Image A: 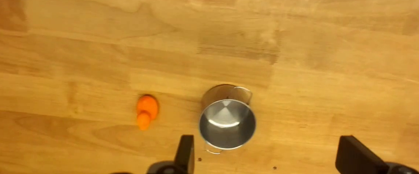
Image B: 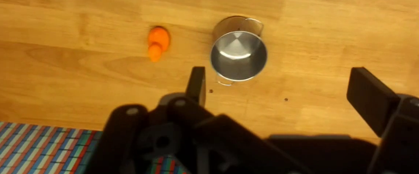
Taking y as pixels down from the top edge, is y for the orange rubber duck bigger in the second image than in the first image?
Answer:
No.
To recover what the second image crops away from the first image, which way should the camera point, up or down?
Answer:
Up.
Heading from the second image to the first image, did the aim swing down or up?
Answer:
Up.
